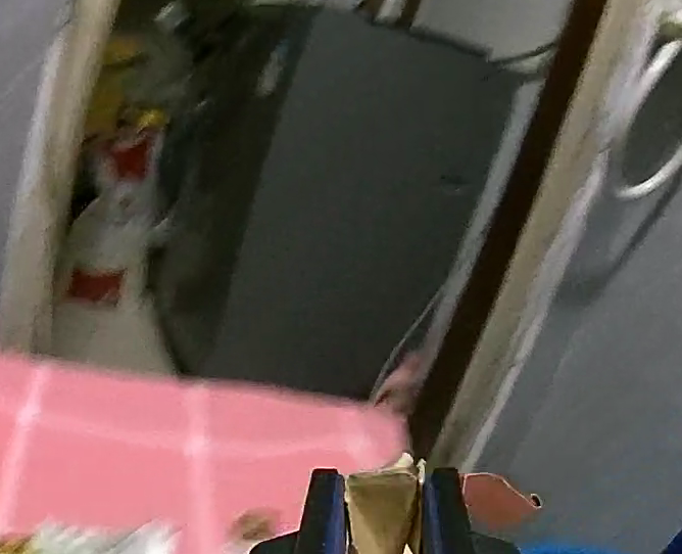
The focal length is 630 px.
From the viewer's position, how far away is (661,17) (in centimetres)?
71.9

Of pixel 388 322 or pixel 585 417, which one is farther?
pixel 388 322

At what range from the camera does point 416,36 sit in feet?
3.635

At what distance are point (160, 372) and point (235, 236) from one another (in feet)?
1.404

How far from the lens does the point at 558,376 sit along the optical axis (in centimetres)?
102.1

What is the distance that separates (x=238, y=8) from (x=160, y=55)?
265 millimetres

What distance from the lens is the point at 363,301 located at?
1.290 metres

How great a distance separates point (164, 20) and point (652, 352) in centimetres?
138.7

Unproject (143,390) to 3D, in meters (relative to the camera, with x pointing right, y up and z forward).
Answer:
(-0.135, -0.076, 0.408)

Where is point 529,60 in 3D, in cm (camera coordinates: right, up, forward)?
(40.1, 47.6, 126.4)

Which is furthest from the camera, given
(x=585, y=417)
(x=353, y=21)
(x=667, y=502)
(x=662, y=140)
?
(x=353, y=21)

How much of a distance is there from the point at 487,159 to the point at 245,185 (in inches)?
20.23

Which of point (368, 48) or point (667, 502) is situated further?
point (368, 48)

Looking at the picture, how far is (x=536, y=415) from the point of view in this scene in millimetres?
1045

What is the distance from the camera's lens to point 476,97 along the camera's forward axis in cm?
122.4

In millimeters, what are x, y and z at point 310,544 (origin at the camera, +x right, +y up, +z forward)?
(-5, -43, 95)

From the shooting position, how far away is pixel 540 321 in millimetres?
975

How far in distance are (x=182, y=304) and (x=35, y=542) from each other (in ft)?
3.955

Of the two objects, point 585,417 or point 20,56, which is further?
point 585,417

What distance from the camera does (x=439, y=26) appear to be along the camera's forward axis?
1658 mm

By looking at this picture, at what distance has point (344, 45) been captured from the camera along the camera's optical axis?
1056 mm

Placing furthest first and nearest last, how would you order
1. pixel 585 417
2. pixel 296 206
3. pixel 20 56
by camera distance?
pixel 296 206, pixel 585 417, pixel 20 56

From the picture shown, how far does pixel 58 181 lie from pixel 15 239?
8.2 cm
